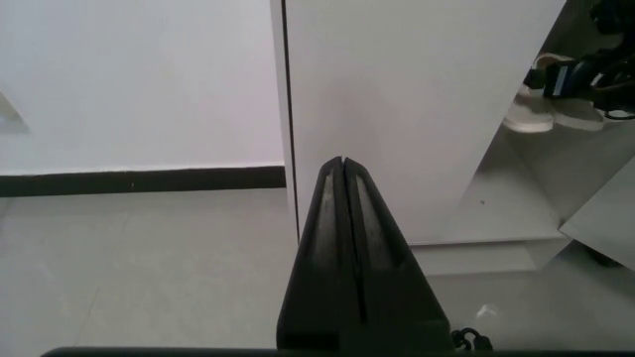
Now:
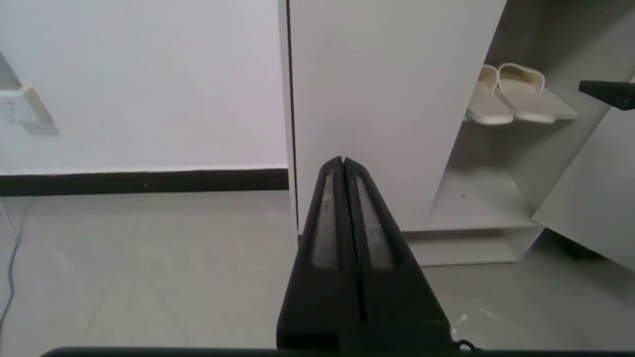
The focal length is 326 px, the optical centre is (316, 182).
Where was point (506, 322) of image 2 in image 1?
[524, 340]
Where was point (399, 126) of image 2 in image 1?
[419, 139]
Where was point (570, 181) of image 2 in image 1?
[612, 196]
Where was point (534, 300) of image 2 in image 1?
[555, 315]
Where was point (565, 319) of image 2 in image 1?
[588, 337]
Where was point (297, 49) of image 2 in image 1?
[294, 51]
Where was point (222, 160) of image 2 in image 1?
[215, 158]
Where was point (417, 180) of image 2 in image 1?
[435, 196]
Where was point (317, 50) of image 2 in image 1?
[319, 52]
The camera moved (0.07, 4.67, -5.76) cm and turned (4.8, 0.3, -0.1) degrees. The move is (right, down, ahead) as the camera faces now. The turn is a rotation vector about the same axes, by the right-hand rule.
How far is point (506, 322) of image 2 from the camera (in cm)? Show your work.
In image 1: (524, 340)
Lens distortion: small
Corrected for the turn = (524, 340) rotated by (-4.8, -0.3, 0.1) degrees = (531, 375)
Parallax in y = 375 - 322 = 53 px
Pixels from centre = 375 - 182 = 193 px
Depth = (focal length × move down - pixels from centre × move ahead) / parallax = (326 × 4.67 - 193 × (-5.76)) / 53 = (1522.42 - (-1111.68)) / 53 = 2634.1 / 53 = 49.7 cm
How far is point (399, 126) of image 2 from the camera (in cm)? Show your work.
In image 1: (419, 139)
Lens distortion: small
Corrected for the turn = (419, 139) rotated by (-4.8, -0.3, 0.1) degrees = (416, 167)
Parallax in y = 167 - 126 = 41 px
Pixels from centre = 167 - 182 = -15 px
Depth = (focal length × move down - pixels from centre × move ahead) / parallax = (326 × 4.67 - (-15) × (-5.76)) / 41 = (1522.42 - 86.4) / 41 = 1436.02 / 41 = 35.0 cm
